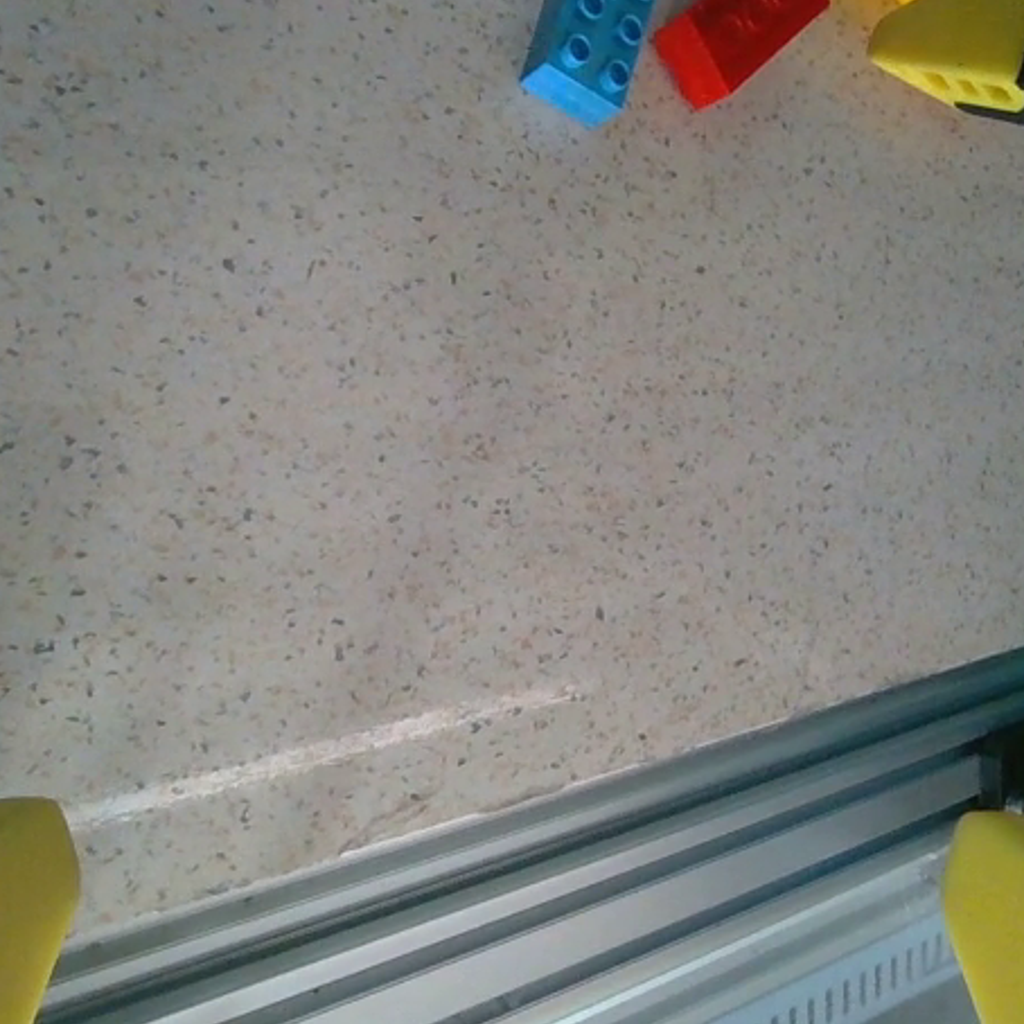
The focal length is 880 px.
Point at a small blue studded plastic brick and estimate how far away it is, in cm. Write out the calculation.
Location: (592, 30)
Edges: (536, 32), (635, 63)
Size in the image = √((635 − 536)² + (63 − 32)²) = 104 px
Physical size ≈ 3.5 cm
Depth = focal length × physical size / size in the image = 880 × 3.5 / 104 = 29.6 cm
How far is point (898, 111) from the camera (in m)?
0.378
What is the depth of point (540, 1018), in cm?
33.2
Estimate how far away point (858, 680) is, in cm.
39.5
